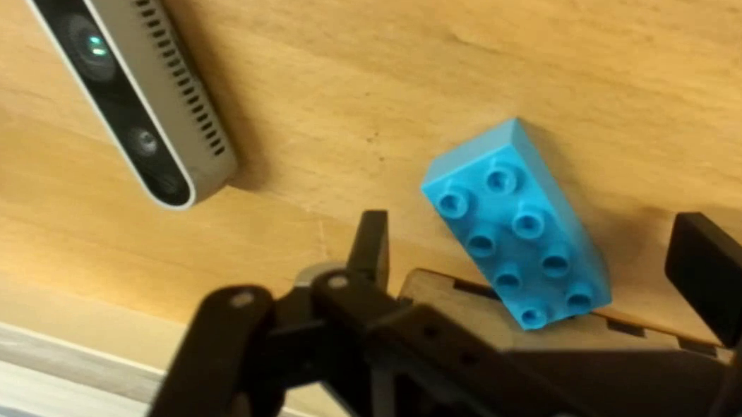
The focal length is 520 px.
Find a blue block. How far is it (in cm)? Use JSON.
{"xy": [489, 186], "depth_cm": 14.5}
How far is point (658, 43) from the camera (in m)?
0.137
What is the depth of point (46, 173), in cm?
20.9
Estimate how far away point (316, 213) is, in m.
0.192
